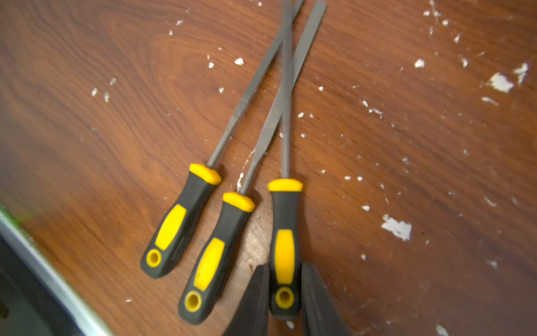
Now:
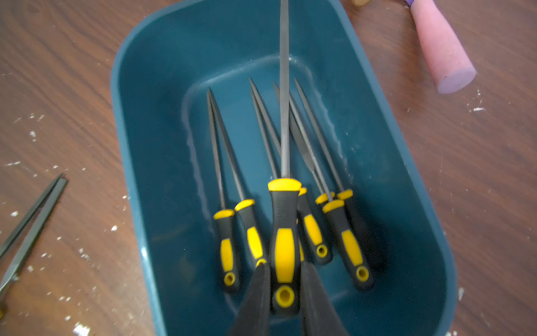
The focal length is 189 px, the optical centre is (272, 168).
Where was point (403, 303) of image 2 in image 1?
out of view
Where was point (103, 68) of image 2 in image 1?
out of view
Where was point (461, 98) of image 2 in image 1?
out of view
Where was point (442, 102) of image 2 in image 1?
out of view
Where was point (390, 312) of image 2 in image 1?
out of view
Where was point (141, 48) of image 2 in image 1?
out of view
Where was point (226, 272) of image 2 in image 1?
moved
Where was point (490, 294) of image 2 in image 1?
out of view
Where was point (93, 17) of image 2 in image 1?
out of view
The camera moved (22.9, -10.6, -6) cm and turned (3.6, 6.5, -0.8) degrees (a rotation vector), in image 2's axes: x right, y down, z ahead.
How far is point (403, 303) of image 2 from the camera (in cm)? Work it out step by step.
In image 1: out of view, so can't triangulate
Depth by eye ~ 12.0 cm
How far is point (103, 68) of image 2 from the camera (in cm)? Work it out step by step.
In image 1: out of view, so can't triangulate
Depth by eye ~ 21.1 cm
